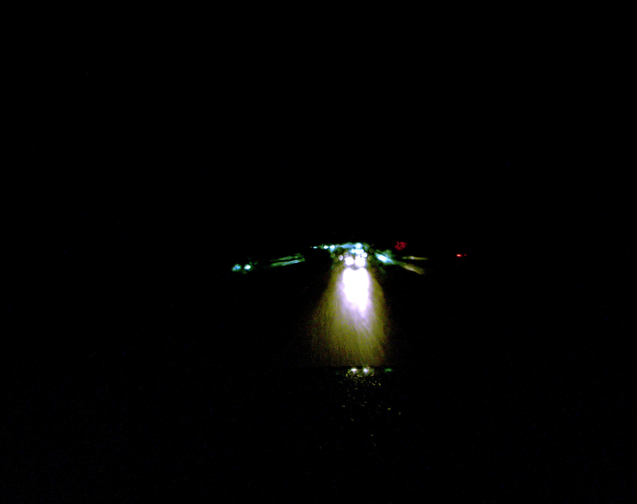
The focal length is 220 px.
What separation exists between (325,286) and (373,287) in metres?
2.20

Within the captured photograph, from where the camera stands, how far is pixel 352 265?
22317mm

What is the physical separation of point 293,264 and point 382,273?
11428 mm

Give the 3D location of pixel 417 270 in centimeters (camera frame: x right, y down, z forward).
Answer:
(490, 81, 1121)

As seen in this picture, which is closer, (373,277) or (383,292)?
(383,292)

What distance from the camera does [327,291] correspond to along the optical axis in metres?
9.51

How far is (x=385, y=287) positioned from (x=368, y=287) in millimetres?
745

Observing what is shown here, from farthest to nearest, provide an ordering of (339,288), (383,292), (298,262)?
(298,262), (339,288), (383,292)

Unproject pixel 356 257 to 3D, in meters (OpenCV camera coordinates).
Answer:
(3.68, 0.30, 22.26)

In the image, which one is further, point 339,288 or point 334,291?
point 339,288

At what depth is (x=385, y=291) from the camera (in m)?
9.03

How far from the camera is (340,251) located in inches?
2377

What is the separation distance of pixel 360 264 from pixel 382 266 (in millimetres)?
2868

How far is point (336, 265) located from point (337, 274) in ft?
26.1

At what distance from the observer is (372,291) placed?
9.04 metres

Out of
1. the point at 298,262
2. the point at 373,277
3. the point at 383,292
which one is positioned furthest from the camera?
the point at 298,262

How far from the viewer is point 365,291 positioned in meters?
8.94

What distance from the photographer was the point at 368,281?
1166cm

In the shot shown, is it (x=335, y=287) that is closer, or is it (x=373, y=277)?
(x=335, y=287)

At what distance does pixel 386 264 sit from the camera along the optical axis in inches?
854

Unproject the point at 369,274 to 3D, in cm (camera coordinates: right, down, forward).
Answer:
(338, 133, 1534)

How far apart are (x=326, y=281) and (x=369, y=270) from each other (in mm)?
6151

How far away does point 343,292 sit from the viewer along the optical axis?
29.6 feet
